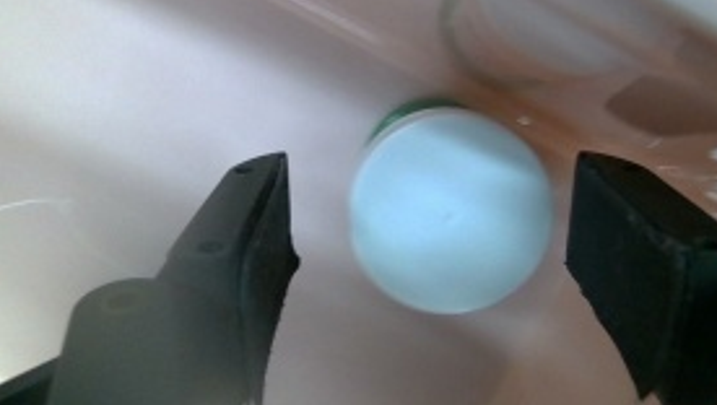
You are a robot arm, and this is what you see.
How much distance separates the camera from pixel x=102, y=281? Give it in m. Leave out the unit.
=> 0.18
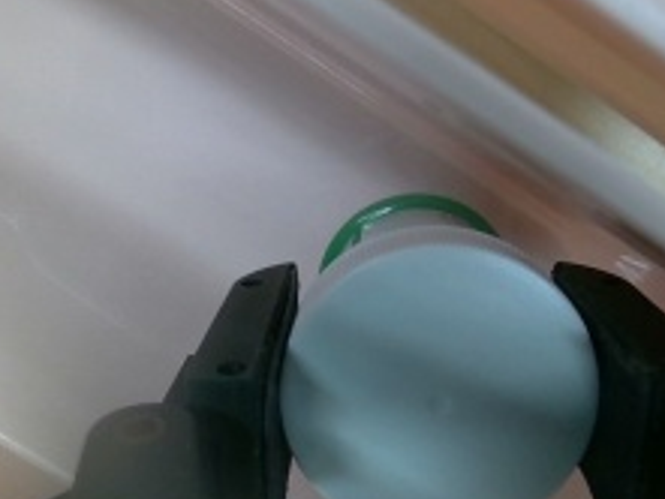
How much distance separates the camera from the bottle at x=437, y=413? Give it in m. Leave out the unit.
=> 0.08
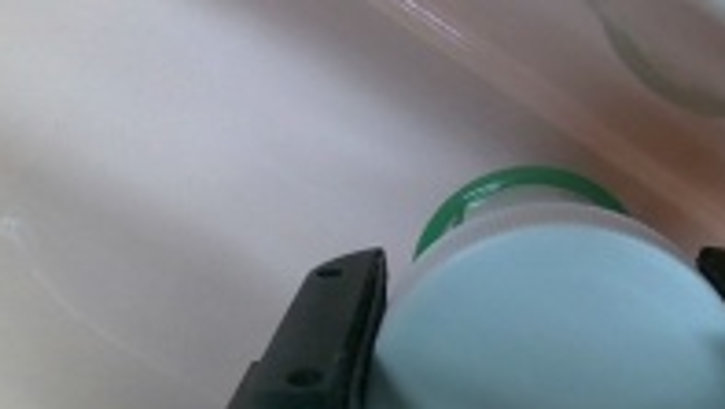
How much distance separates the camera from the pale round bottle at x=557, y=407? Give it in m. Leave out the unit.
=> 0.08
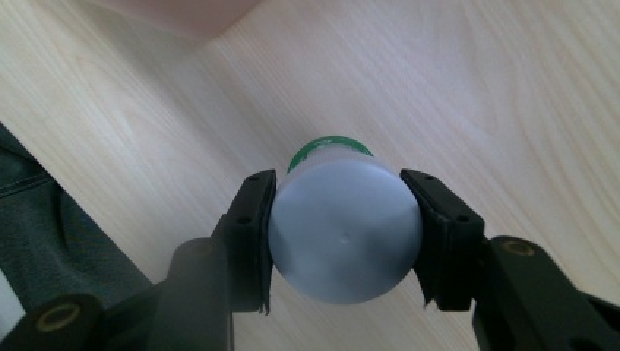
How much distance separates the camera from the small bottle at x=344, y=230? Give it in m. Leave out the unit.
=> 0.08
